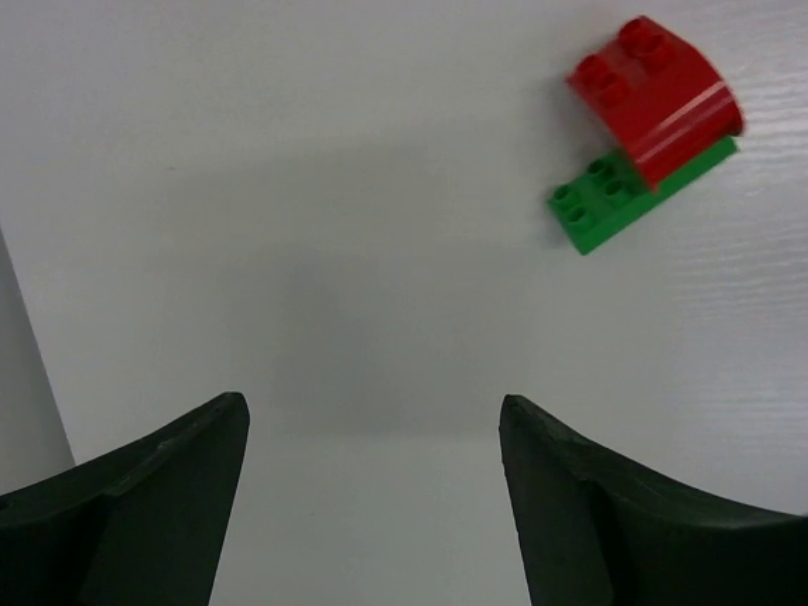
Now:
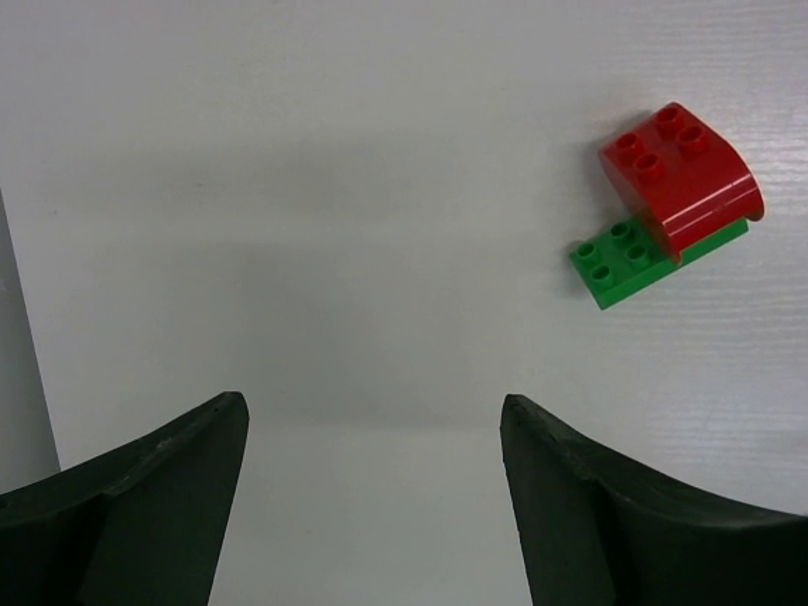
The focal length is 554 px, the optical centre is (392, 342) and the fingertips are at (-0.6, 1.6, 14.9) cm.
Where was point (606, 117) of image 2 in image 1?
[572, 47]
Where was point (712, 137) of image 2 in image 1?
[677, 44]
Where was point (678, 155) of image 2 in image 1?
[642, 69]
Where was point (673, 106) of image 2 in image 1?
[637, 19]
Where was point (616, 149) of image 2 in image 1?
[578, 74]
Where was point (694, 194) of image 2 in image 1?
[662, 111]
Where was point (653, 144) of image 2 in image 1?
[615, 63]
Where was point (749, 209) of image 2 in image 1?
[724, 122]
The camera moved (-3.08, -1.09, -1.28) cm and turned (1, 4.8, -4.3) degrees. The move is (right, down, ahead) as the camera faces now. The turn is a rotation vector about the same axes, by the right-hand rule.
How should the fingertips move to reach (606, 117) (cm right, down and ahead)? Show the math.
Same point in image 1: (572, 47)
Lens distortion: small
Without the rotation = (572, 47) rotated by (-1, -4.8, 4.3) degrees = (541, 78)
Disparity in x = 541 - 606 = -65 px
Pixels from centre = 541 - 392 = 149 px
Depth = (focal length * move right - pixels from centre * move ahead) / disparity = (554 * (-3.08) - 149 * (-1.28)) / (-65) = (-1706.32 - (-190.72)) / (-65) = -1515.6 / (-65) = 23.3 cm
Right of the camera: about 9.2 cm
Down from the camera: about -9.6 cm
From the fingertips = (right, down, depth) - fingertips = (9.2, -9.6, 23.3) - (-0.6, 1.6, 14.9) = (9.8, -11.2, 8.4) cm
Between the fingers? no
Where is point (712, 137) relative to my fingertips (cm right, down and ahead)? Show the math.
Same point in image 1: (677, 44)
Lens distortion: small
Without the rotation = (677, 44) rotated by (-1, -4.8, 4.3) degrees = (638, 87)
Disparity in x = 638 - 712 = -74 px
Pixels from centre = 638 - 392 = 246 px
Depth = (focal length * move right - pixels from centre * move ahead) / disparity = (554 * (-3.08) - 246 * (-1.28)) / (-74) = (-1706.32 - (-314.88)) / (-74) = -1391.44 / (-74) = 18.8 cm
Right of the camera: about 11.0 cm
Down from the camera: about -7.1 cm
From the fingertips = (right, down, depth) - fingertips = (11.0, -7.1, 18.8) - (-0.6, 1.6, 14.9) = (11.6, -8.7, 3.9) cm
Between the fingers? no
